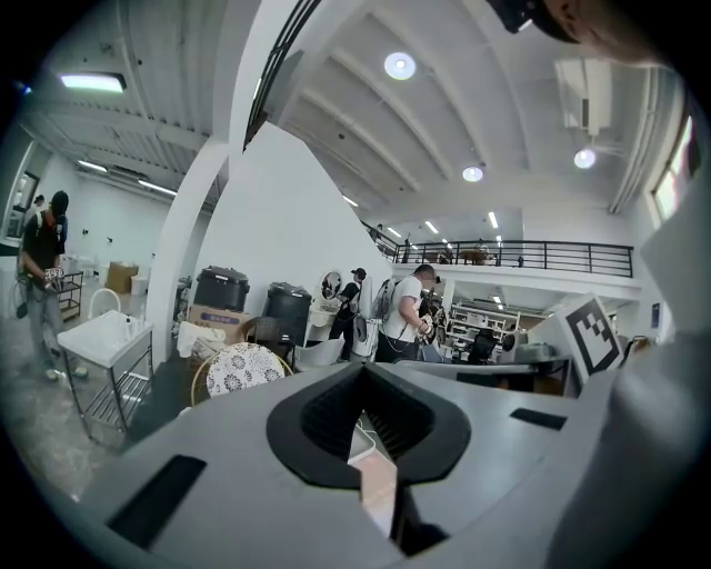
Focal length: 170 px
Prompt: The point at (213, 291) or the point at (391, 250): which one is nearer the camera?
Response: the point at (213, 291)

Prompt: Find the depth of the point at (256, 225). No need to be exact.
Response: 7 ft

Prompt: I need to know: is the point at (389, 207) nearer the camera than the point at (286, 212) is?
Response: no

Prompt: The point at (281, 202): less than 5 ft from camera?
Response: no

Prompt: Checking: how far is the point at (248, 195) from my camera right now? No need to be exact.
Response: 7 ft

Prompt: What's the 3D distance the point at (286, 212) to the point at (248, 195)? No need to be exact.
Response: 2 ft

